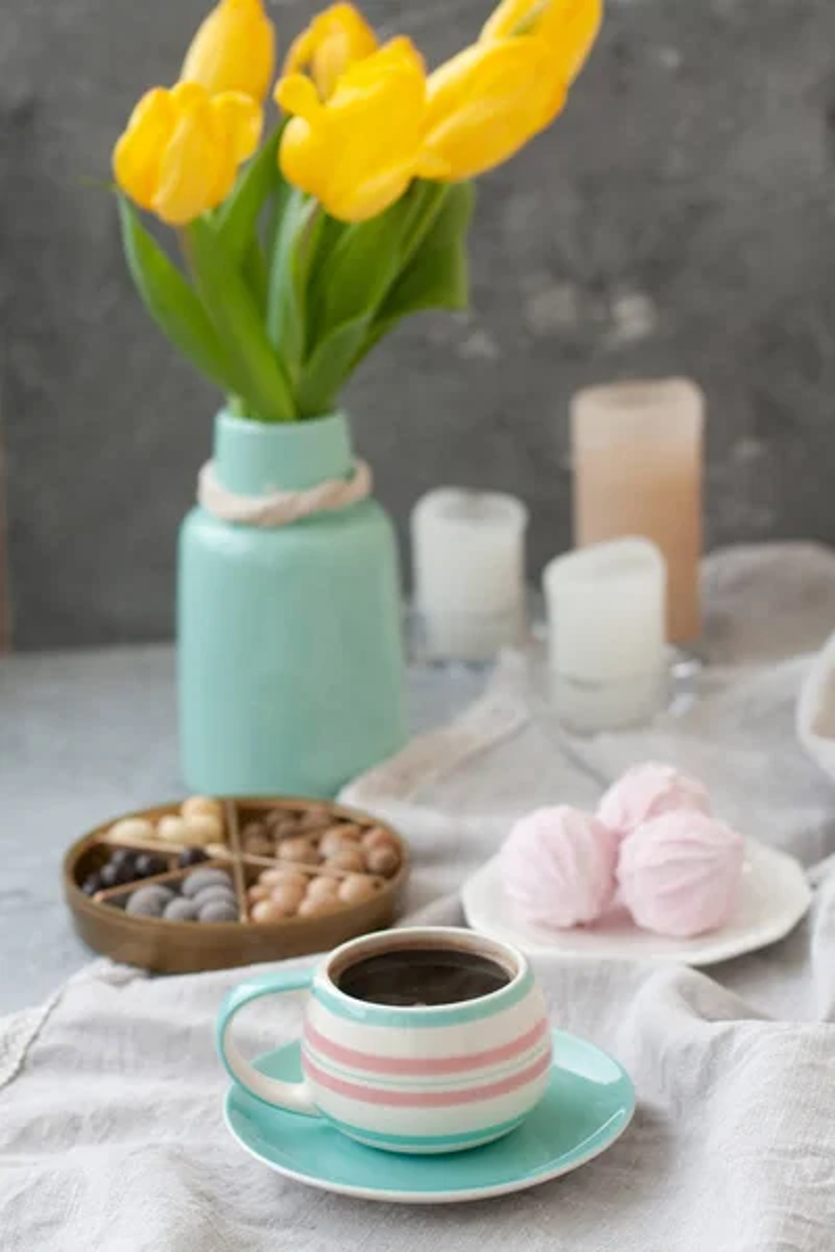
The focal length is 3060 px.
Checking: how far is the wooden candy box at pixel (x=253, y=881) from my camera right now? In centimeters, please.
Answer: 141.3 cm.
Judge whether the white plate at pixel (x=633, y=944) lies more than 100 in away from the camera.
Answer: No.
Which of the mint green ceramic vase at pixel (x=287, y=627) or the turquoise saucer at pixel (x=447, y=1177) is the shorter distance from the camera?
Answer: The turquoise saucer.
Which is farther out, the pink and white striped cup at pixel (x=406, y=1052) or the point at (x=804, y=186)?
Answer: The point at (x=804, y=186).
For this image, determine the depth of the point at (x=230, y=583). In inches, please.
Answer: 60.7 in.
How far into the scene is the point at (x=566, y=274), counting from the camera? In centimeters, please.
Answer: 189.1 cm.
